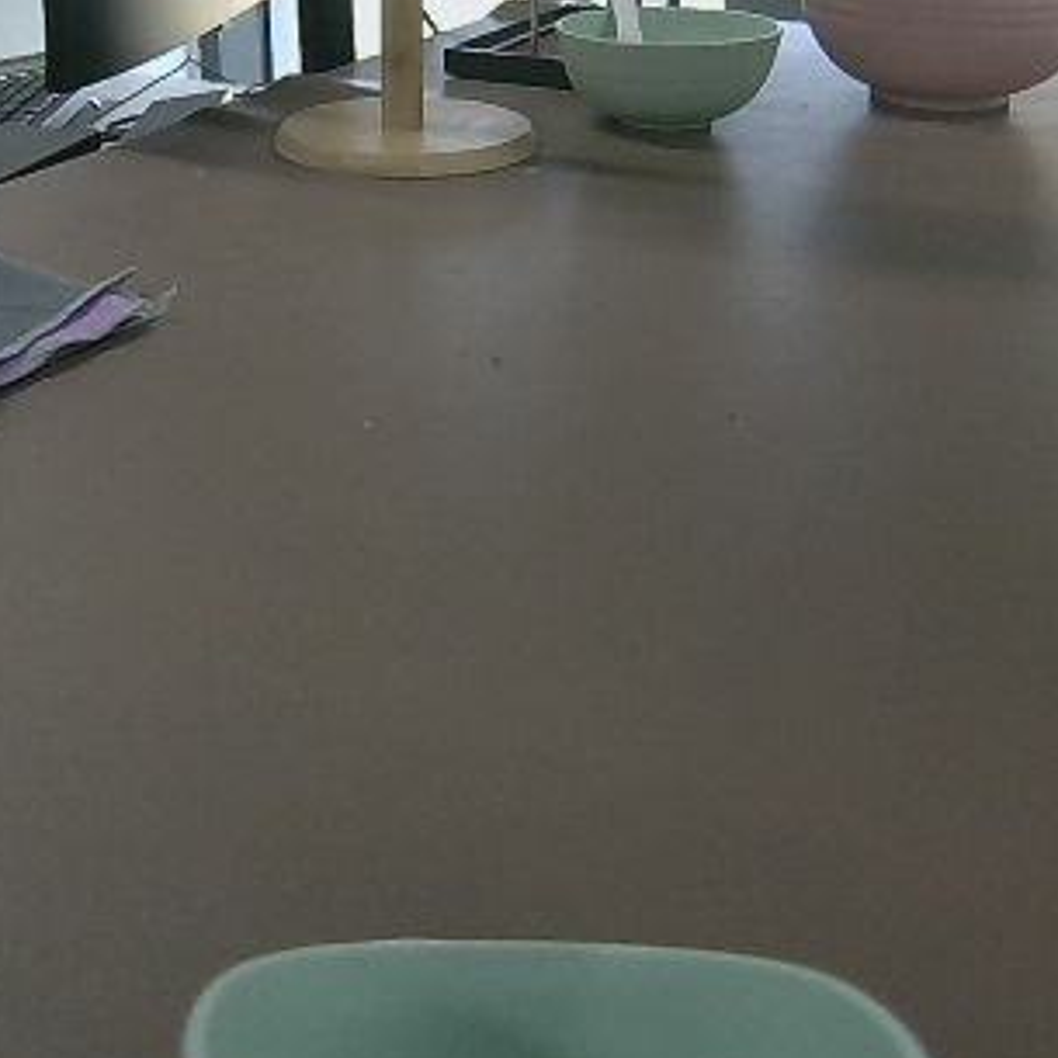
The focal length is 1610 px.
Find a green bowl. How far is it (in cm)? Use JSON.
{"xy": [692, 71], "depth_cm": 91.3}
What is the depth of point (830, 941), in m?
0.316
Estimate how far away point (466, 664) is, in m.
0.411
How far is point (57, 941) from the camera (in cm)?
31.8
